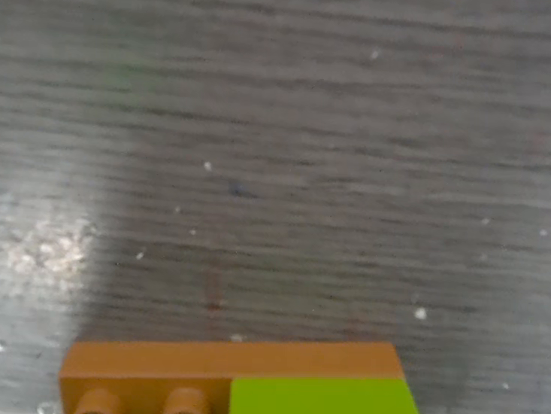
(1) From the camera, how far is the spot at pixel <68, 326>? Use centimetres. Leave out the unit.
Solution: 9.9
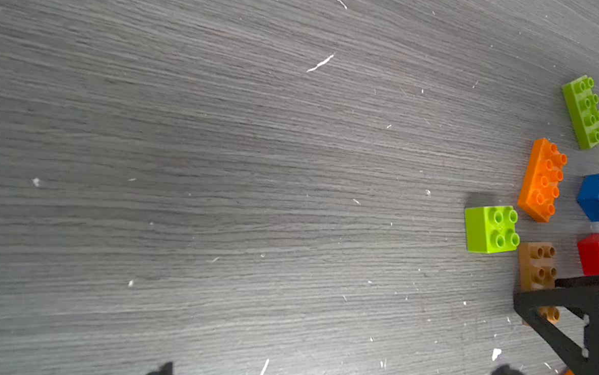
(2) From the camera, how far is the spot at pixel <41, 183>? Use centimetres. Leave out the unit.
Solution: 16.3
